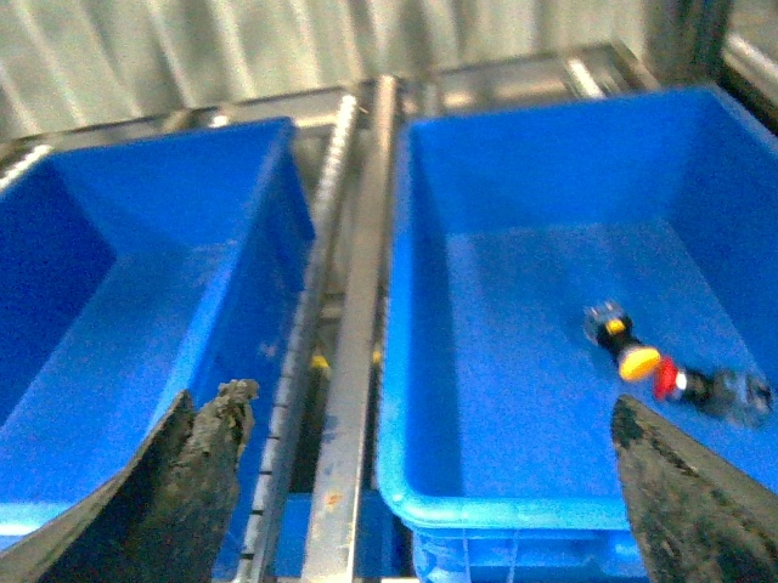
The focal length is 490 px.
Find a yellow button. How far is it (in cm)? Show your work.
Position in the image: (638, 361)
Edge pixels: (623, 378), (653, 347)
Size in the image = sqrt((653 - 623)**2 + (378 - 347)**2) = 43 px
Real size ~ 3.9 cm
Distance = focal length * real size / size in the image = 490 * 3.9 / 43 = 44.4 cm
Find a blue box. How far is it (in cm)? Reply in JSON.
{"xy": [479, 480], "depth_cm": 40.9}
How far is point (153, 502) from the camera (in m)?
0.070
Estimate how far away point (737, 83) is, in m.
0.861
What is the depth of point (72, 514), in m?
0.064
